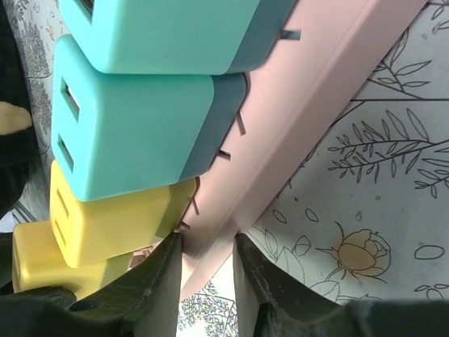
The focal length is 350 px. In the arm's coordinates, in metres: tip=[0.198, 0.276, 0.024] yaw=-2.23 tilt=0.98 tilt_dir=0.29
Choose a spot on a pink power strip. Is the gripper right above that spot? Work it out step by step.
Pink power strip: at (341, 34)
Where the gripper would land: (208, 240)
Gap right in the image ≈ 0.057 m
Gap up in the image ≈ 0.077 m
Image right, in the arm's axes = (cos(yaw), sin(yaw)) = (cos(-2.23), sin(-2.23)) = (-0.612, -0.790)
Image up, in the arm's axes = (-sin(yaw), cos(yaw)) = (0.790, -0.612)
Move = gap right * image right + gap up * image up = 0.057 * (-0.612, -0.790) + 0.077 * (0.790, -0.612) = (0.026, -0.092) m
Goal = tip + move = (0.198, 0.276) + (0.026, -0.092) = (0.224, 0.184) m
Length of the move = sqrt(0.026^2 + (-0.092)^2) = 0.096 m
Lined up (within 0.02 m)? 0.096 >= 0.02, so no
